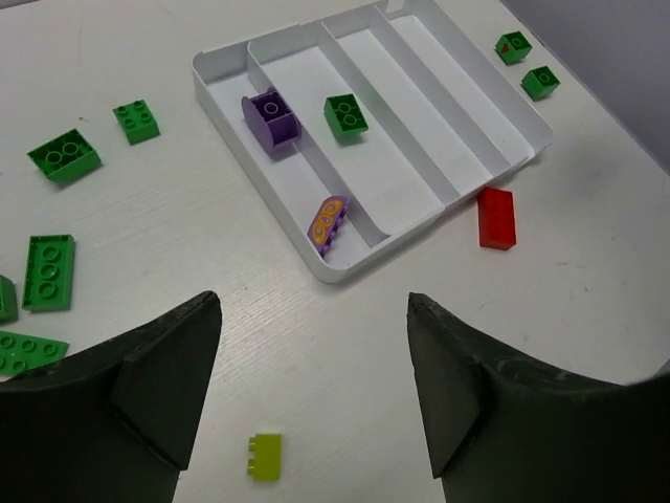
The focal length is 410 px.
- Cropping in from just one edge, from which edge, bottom or top, would the purple brick at (270,119) survive longer than the green brick at (47,290)?
- Bottom
- If the image is cropped to the columns between its left edge and the green brick at (47,290)'s center, is the purple brick at (270,119)'s center inside the crop?
- No
- To shift a digital zoom from framing the purple brick at (270,119) to framing the green brick at (47,290), which horizontal direction must the view pan in the image, left or right?
- Left
- If the camera turned away from the white tray at (452,128) by mistake, from which edge of the view would the white tray at (452,128) leave, right or left?
- Right
